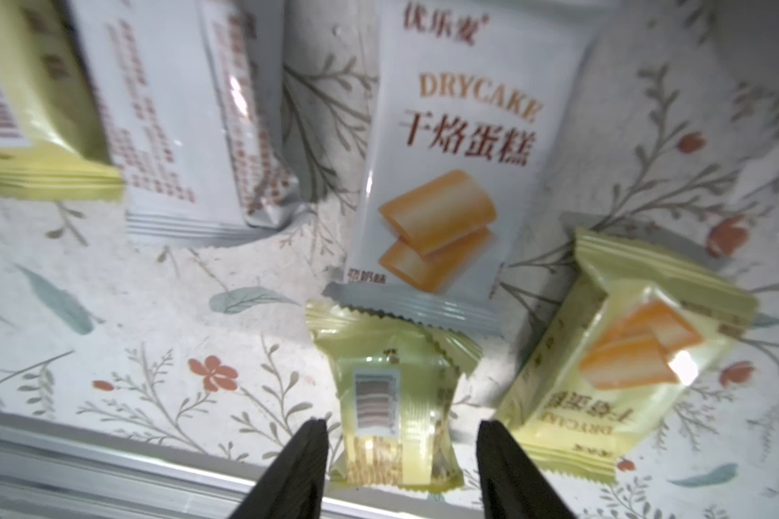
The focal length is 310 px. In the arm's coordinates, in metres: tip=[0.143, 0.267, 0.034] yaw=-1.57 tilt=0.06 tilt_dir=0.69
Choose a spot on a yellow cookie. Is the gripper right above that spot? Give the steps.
Yellow cookie: pixel (392, 371)
Spot straight below the gripper: (408, 420)
Gap right in the picture ≈ -0.005 m
Gap up in the picture ≈ 0.019 m
Picture right, in the arm's axes = (cos(yaw), sin(yaw)) = (cos(-1.57), sin(-1.57)) = (0.001, -1.000)
Picture up, in the arm's axes = (-sin(yaw), cos(yaw)) = (1.000, 0.001)
Move = gap right × picture right + gap up × picture up = -0.005 × (0.001, -1.000) + 0.019 × (1.000, 0.001) = (0.019, 0.005) m
New position = tip + move = (0.143, 0.267) + (0.019, 0.005) = (0.162, 0.272) m
Length of the move = √(0.019² + 0.005²) = 0.01965 m
Lined up (within 0.02 m)? 0.01965 < 0.02, so yes
